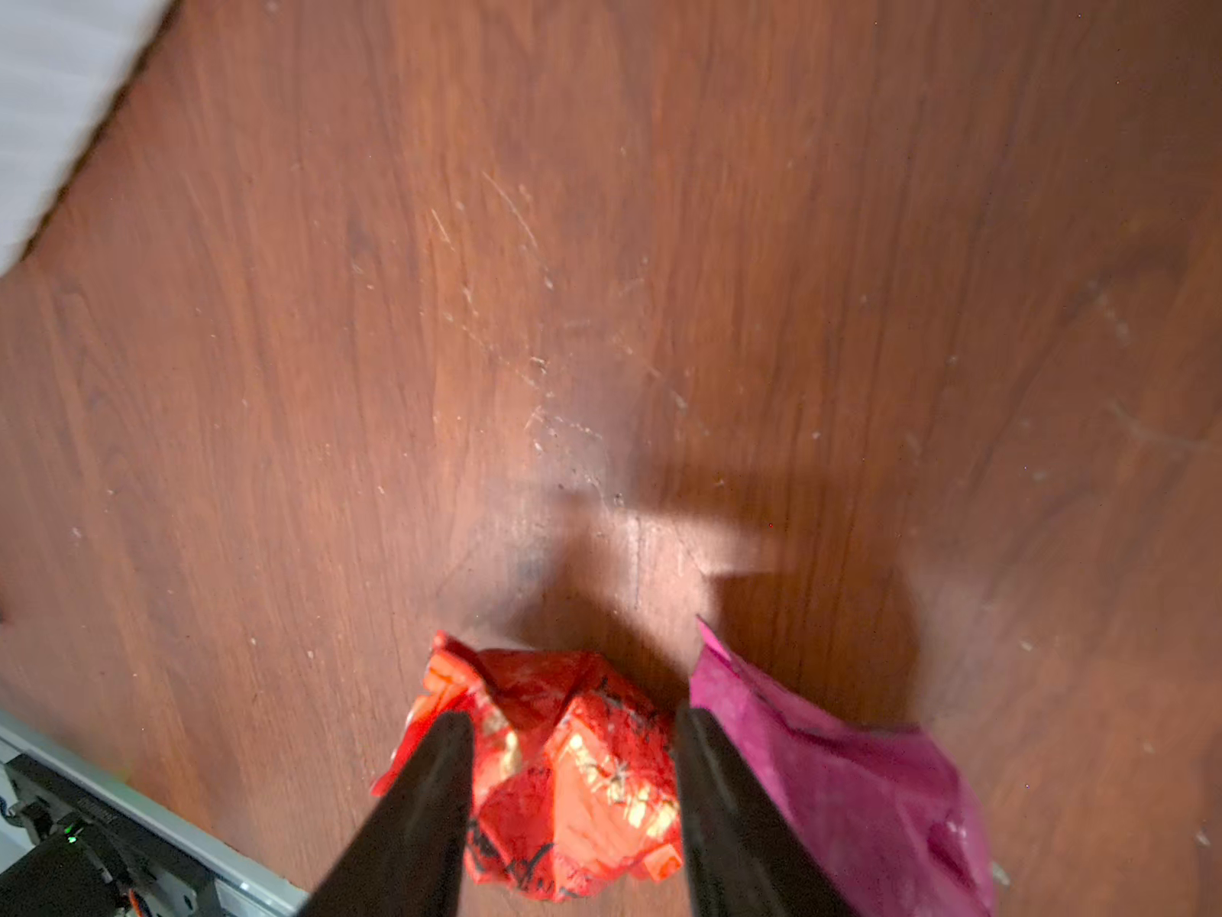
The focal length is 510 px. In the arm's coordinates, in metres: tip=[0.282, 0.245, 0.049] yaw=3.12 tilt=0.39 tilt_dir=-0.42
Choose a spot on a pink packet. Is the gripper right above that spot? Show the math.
Pink packet: pixel (874, 797)
Going straight down, the gripper lands at: (641, 611)
Offset right in the image ≈ 0.047 m
Offset up in the image ≈ 0.006 m (measured parallel to the ground, though from here the point appears below the landing spot)
Image right, in the arm's axes = (cos(yaw), sin(yaw)) = (cos(3.12), sin(3.12)) = (-1.000, 0.022)
Image up, in the arm's axes = (-sin(yaw), cos(yaw)) = (-0.022, -1.000)
Move = offset right × image right + offset up × image up = 0.047 × (-1.000, 0.022) + 0.006 × (-0.022, -1.000) = (-0.047, -0.005) m
New position = tip + move = (0.282, 0.245) + (-0.047, -0.005) = (0.235, 0.240) m
Length of the move = √((-0.047)² + (-0.005)²) = 0.047 m
Lined up (within 0.02 m)? 0.047 ≥ 0.02, so no
